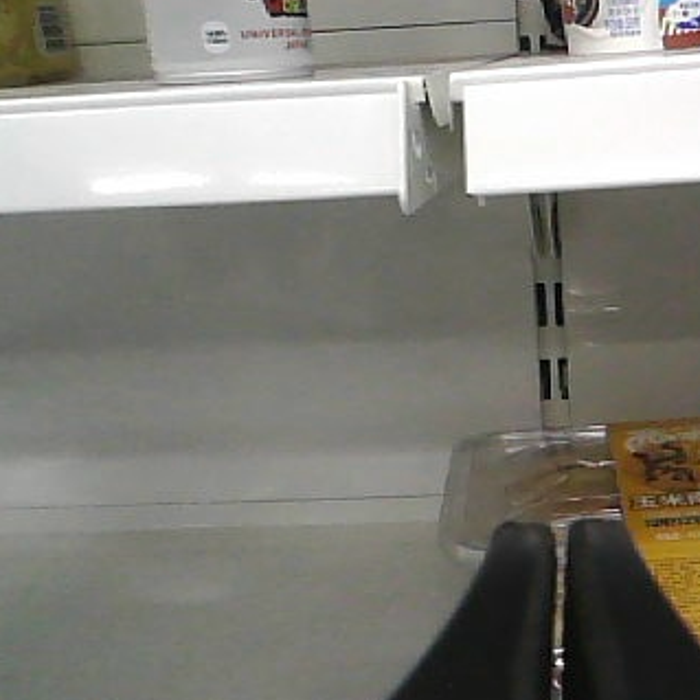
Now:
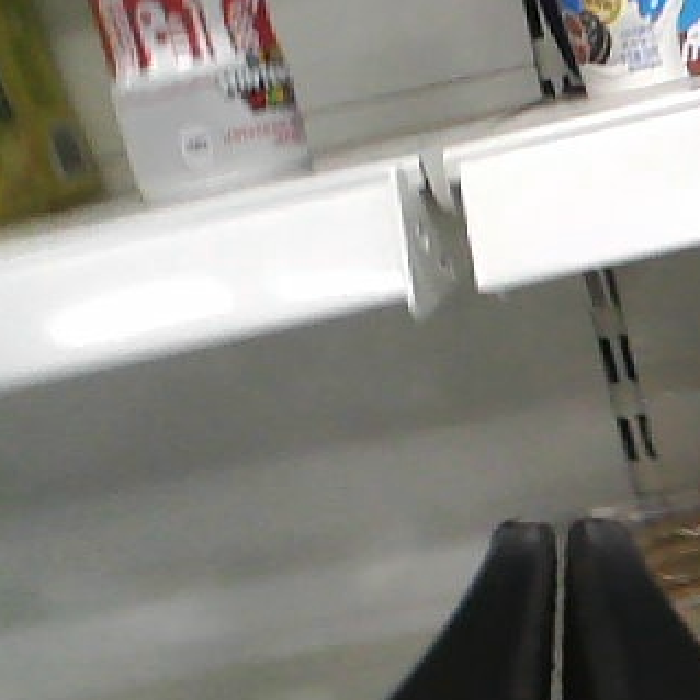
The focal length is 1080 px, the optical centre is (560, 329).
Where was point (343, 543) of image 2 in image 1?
[263, 439]
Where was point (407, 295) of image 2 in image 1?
[399, 191]
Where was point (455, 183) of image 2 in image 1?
[456, 101]
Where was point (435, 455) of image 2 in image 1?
[364, 369]
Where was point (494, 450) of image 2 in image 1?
[421, 373]
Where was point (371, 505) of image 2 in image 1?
[296, 407]
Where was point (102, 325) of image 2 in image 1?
[115, 179]
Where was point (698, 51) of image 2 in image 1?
[675, 28]
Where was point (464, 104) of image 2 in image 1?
[443, 41]
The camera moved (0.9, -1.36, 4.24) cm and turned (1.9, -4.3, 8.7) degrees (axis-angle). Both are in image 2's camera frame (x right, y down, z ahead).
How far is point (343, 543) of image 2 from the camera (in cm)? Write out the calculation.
In image 1: (263, 439)
Lens distortion: small
With the camera's turn undone = (263, 439) rotated by (-1.9, 4.3, -8.7) degrees = (369, 510)
Shift in y = 510 - 543 = -33 px
Pixels from centre = 510 - 329 = 181 px
Depth = (focal length · move down - pixels from centre · move ahead) / shift = (1080 · (-1.36) - 181 · 4.24) / (-33) = (-1468.8 - 767.44) / (-33) = -2236.24 / (-33) = 67.8 cm
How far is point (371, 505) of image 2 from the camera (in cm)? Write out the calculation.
In image 1: (296, 407)
Lens distortion: small
With the camera's turn undone = (296, 407) rotated by (-1.9, 4.3, -8.7) degrees = (397, 474)
Shift in y = 474 - 505 = -31 px
Pixels from centre = 474 - 329 = 145 px
Depth = (focal length · move down - pixels from centre · move ahead) / shift = (1080 · (-1.36) - 145 · 4.24) / (-31) = (-1468.8 - 614.8) / (-31) = -2083.6 / (-31) = 67.2 cm
